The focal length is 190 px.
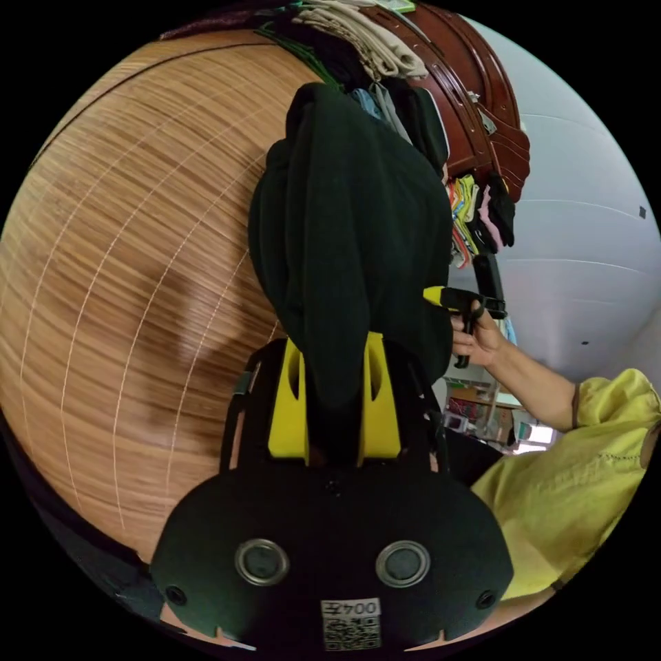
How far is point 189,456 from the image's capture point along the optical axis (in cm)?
16.3

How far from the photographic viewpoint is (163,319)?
0.493 ft

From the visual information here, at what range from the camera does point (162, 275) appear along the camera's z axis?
0.145 metres

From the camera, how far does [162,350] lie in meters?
0.151

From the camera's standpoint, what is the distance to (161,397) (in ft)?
0.490

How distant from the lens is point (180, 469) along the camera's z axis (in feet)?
0.503

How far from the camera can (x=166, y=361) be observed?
0.154m

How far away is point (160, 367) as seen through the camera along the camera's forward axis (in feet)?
0.493

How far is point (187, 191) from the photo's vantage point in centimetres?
14.4
